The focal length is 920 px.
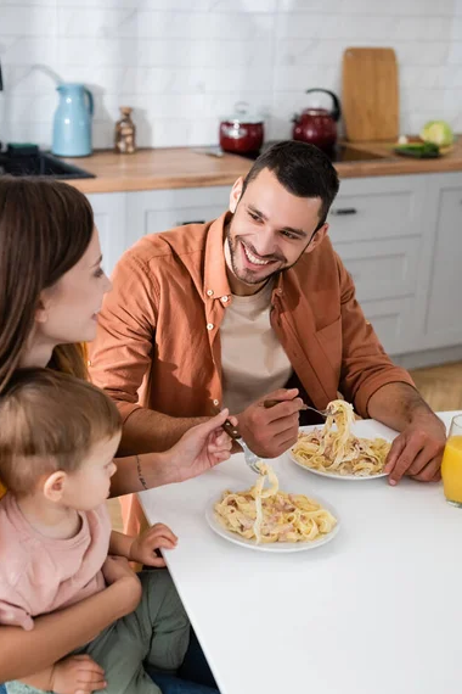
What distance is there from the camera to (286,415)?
5.26ft

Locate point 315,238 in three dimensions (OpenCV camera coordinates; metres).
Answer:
(0.18, -0.24, 2.00)

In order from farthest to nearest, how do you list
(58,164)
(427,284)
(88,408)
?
(427,284) → (58,164) → (88,408)

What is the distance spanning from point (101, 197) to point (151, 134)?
30.7 inches

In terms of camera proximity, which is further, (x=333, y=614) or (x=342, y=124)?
(x=342, y=124)

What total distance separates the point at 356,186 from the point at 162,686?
263 centimetres

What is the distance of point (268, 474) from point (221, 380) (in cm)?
56

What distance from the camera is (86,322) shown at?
1.32 m

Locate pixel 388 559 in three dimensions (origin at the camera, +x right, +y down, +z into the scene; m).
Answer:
(0.24, 0.32, 1.38)

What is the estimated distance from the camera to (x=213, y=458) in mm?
1567

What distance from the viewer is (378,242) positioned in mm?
3867

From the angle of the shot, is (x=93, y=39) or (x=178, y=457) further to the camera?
(x=93, y=39)

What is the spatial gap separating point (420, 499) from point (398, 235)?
2.46m

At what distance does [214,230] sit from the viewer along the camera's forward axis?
200 cm

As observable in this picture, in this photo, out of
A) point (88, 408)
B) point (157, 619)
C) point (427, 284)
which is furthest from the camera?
point (427, 284)

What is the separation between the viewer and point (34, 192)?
1238 mm

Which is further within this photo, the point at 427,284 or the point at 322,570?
the point at 427,284

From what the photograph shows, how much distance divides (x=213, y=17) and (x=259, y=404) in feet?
8.56

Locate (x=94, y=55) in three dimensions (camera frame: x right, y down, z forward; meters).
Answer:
(-0.54, -1.15, 3.62)

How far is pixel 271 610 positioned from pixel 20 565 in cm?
34

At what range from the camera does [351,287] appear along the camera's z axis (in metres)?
2.19

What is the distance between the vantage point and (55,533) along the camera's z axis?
1.23 m

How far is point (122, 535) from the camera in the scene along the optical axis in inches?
57.6
